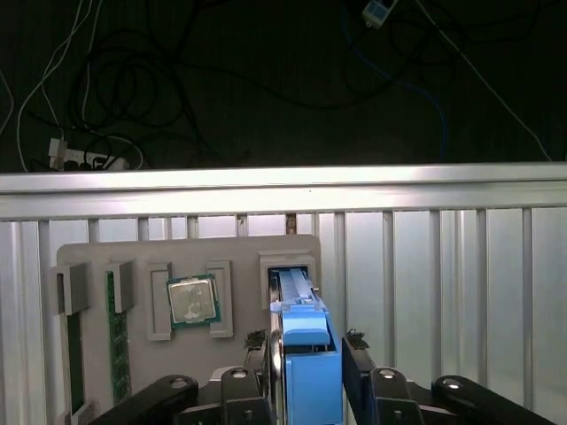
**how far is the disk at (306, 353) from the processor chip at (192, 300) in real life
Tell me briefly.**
It's about 156 millimetres.

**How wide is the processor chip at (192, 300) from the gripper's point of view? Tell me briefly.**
Around 36 millimetres across.

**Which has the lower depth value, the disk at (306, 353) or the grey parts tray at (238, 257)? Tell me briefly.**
I'd say the disk.

